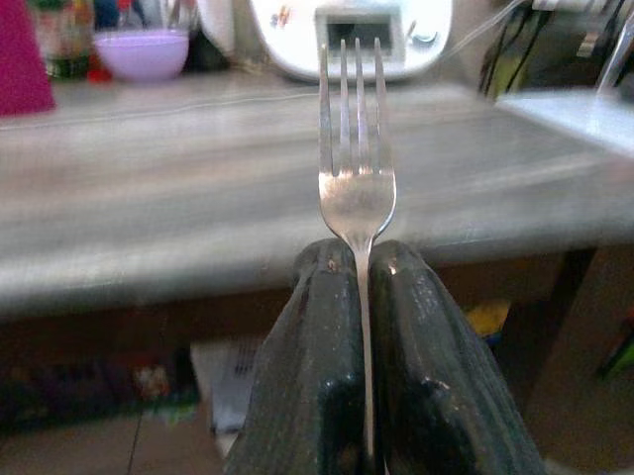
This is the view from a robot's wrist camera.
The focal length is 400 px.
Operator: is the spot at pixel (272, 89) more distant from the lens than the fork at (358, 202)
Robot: Yes
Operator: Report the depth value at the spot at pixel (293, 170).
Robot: About 29.6 centimetres
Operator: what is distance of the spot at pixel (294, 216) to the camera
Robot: About 23.8 centimetres
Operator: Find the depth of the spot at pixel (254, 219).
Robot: About 23.7 centimetres
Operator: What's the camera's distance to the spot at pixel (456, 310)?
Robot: About 7.0 centimetres
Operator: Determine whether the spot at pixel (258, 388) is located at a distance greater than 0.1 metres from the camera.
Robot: No
